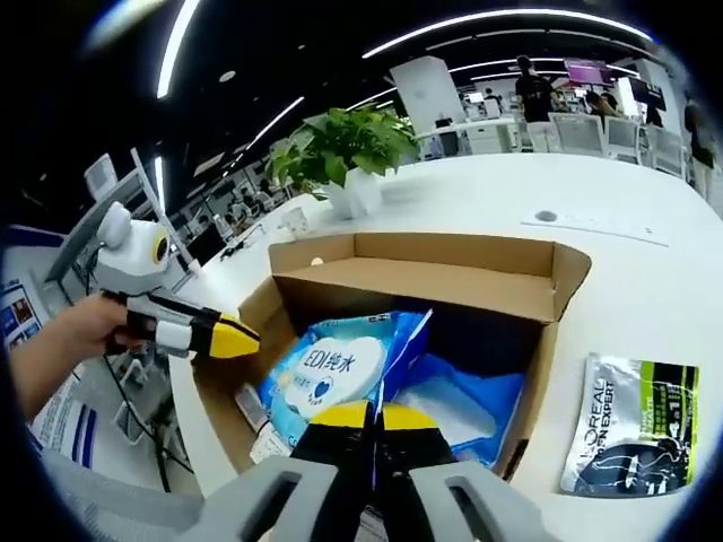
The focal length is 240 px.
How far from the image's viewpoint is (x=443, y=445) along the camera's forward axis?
0.213 feet

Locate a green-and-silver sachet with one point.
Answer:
(633,424)

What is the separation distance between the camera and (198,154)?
11.285 feet

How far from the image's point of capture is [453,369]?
0.132 metres

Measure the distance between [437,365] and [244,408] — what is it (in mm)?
200

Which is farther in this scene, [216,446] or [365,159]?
[365,159]

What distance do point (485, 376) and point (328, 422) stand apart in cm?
9.6

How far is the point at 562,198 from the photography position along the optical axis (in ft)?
1.104

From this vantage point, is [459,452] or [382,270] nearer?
[459,452]

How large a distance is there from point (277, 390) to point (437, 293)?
15.0 centimetres

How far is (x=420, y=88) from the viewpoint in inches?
151.70

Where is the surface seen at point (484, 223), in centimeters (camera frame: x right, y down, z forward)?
(18.9, -11.4, 36.4)

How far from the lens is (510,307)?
120mm

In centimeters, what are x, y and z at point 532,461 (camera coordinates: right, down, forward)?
(11.1, 11.9, 10.5)

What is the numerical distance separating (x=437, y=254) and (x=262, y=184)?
21.295 ft

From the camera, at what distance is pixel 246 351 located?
0.624 ft

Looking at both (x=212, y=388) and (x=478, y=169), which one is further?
(x=478, y=169)

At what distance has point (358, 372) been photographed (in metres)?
0.143

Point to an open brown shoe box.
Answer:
[419, 277]

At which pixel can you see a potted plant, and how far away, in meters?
(345, 154), 0.472 meters
